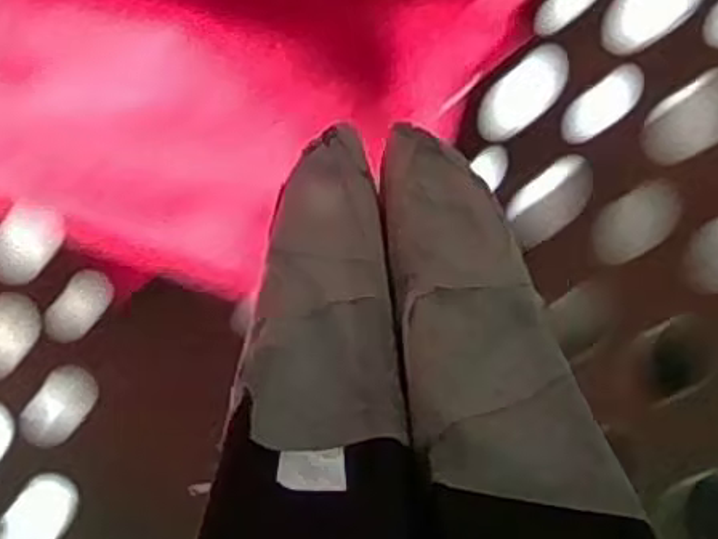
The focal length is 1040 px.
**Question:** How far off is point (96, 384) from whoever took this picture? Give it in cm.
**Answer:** 28.5 centimeters

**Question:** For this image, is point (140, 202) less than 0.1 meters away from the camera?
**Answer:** no

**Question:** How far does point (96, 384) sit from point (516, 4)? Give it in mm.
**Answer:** 148 millimeters

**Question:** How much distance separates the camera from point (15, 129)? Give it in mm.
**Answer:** 227 millimeters

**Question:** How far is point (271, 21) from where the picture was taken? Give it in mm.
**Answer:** 230 millimeters

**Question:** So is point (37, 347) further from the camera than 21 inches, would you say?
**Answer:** no

